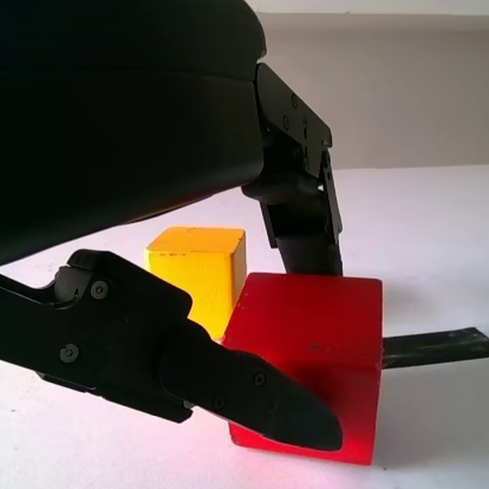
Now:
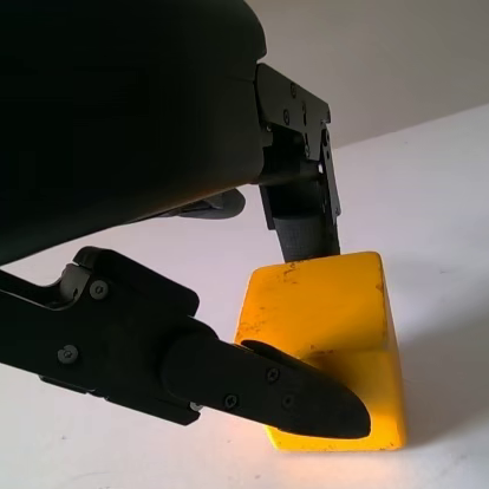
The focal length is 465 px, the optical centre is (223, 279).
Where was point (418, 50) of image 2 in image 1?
[360, 102]
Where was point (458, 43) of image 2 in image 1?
[392, 105]
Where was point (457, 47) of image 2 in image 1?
[390, 108]
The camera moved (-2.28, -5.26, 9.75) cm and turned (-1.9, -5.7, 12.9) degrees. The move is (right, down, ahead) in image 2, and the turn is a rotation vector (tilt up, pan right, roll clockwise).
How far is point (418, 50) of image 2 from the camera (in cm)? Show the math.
Same point in image 1: (360, 102)
Lens distortion: small
Without the rotation = (360, 102) rotated by (1.9, 5.7, -12.9) degrees = (366, 46)
Disparity in x = 366 − 418 = -52 px
Pixels from centre = 366 − 223 = 143 px
Depth = (focal length × move right − pixels from centre × move ahead) ÷ disparity = (465 × (-2.28) − 143 × 9.75) ÷ (-52) = (-1060.2 − 1394.25) ÷ (-52) = -2454.45 ÷ (-52) = 47.2 cm
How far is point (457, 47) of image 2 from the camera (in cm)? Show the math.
Same point in image 1: (390, 108)
Lens distortion: small
Without the rotation = (390, 108) rotated by (1.9, 5.7, -12.9) degrees = (399, 43)
Disparity in x = 399 − 457 = -58 px
Pixels from centre = 399 − 223 = 176 px
Depth = (focal length × move right − pixels from centre × move ahead) ÷ disparity = (465 × (-2.28) − 176 × 9.75) ÷ (-58) = (-1060.2 − 1716) ÷ (-58) = -2776.2 ÷ (-58) = 47.9 cm
